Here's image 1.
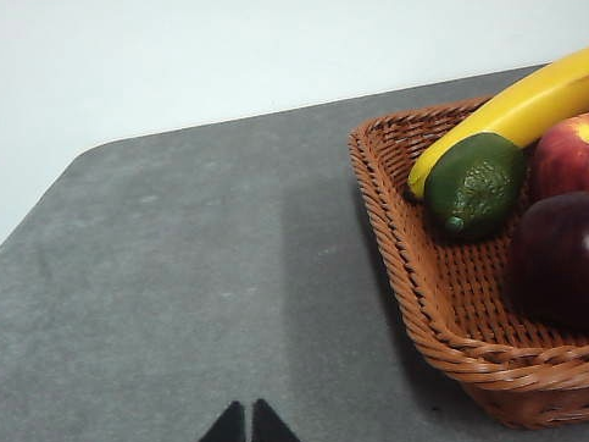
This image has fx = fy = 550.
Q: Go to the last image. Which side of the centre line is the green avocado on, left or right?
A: right
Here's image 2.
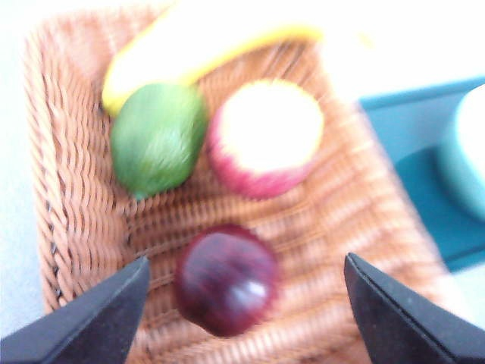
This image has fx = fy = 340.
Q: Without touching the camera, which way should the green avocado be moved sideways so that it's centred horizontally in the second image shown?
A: right
